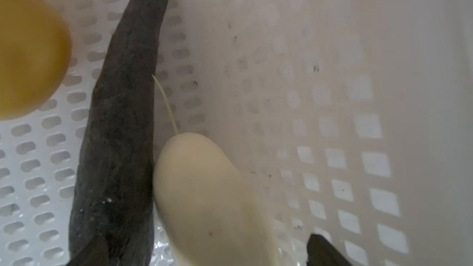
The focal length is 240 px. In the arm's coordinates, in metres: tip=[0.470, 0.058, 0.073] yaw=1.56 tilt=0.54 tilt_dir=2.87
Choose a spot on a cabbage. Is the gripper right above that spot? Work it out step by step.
Cabbage: at (208, 208)
Where the gripper would land: (203, 243)
Offset right in the image ≈ 0.003 m
Offset up in the image ≈ 0.012 m
Image right, in the arm's axes = (cos(yaw), sin(yaw)) = (cos(1.56), sin(1.56)) = (0.011, 1.000)
Image up, in the arm's axes = (-sin(yaw), cos(yaw)) = (-1.000, 0.011)
Move = offset right × image right + offset up × image up = 0.003 × (0.011, 1.000) + 0.012 × (-1.000, 0.011) = (-0.012, 0.003) m
New position = tip + move = (0.470, 0.058) + (-0.012, 0.003) = (0.458, 0.061) m
Length of the move = √((-0.012)² + 0.003²) = 0.012 m
Lined up (within 0.02 m)? 0.012 < 0.02, so yes
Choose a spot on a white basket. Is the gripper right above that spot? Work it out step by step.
White basket: at (340, 90)
Where the gripper would land: (203, 243)
Offset right in the image ≈ 0.045 m
Offset up in the image ≈ 0.056 m
Image right, in the arm's axes = (cos(yaw), sin(yaw)) = (cos(1.56), sin(1.56)) = (0.011, 1.000)
Image up, in the arm's axes = (-sin(yaw), cos(yaw)) = (-1.000, 0.011)
Move = offset right × image right + offset up × image up = 0.045 × (0.011, 1.000) + 0.056 × (-1.000, 0.011) = (-0.056, 0.046) m
New position = tip + move = (0.470, 0.058) + (-0.056, 0.046) = (0.414, 0.104) m
Length of the move = √((-0.056)² + 0.046²) = 0.072 m
Lined up (within 0.02 m)? 0.072 ≥ 0.02, so no
